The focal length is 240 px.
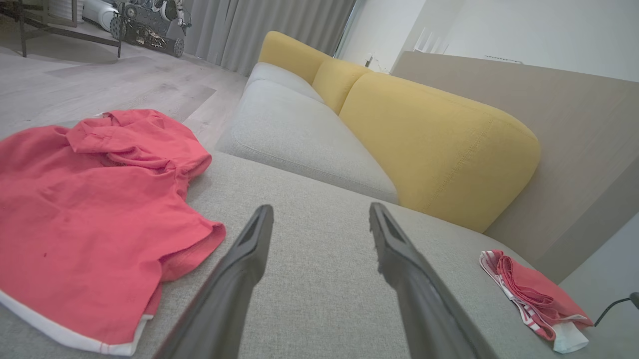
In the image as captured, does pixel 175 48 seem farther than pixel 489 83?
Yes

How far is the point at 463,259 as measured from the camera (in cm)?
43.8

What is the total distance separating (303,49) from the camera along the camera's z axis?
2567 millimetres

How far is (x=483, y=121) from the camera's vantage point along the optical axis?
0.662 m

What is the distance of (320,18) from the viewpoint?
319.5 centimetres

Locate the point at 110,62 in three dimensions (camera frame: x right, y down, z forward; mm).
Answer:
(-1495, -917, 1674)

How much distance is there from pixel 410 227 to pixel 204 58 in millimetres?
3704

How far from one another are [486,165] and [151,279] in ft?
2.568

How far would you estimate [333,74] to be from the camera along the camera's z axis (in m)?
2.010

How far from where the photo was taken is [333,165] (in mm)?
692

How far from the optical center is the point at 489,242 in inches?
24.85

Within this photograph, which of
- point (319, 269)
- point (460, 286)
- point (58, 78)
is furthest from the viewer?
point (58, 78)

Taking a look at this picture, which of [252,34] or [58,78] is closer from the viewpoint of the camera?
[58,78]

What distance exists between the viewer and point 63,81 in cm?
116.6

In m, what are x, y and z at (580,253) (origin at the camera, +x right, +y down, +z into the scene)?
(0.810, 0.196, 0.716)

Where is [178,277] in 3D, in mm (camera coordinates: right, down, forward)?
(-117, 73, 200)

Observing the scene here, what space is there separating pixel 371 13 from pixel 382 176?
249.7 cm

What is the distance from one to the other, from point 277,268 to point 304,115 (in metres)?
0.833

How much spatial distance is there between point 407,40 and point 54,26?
2456 millimetres

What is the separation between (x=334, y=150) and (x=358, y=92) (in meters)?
0.860

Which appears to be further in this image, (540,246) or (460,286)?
(540,246)

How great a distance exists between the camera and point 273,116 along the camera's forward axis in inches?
31.43

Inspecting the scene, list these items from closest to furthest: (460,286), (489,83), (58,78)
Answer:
(460,286) < (489,83) < (58,78)
